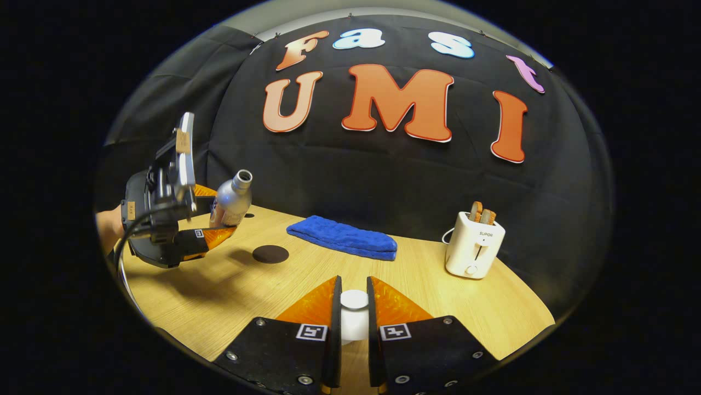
Between the surface at (413, 165) and the white toaster at (474, 251), which is at greater depth?
=> The surface at (413, 165)
Between the surface at (285, 229) and the surface at (417, 104), which is at greater depth?
=> The surface at (285, 229)
Between the surface at (296, 162) and the surface at (492, 173), which is at greater depth?
=> The surface at (296, 162)
Between the surface at (354, 245) and the surface at (368, 219), which is at greater depth?
=> The surface at (368, 219)
how far is the surface at (296, 162) from the white toaster at (474, 251) in real life
=> About 69.3 cm
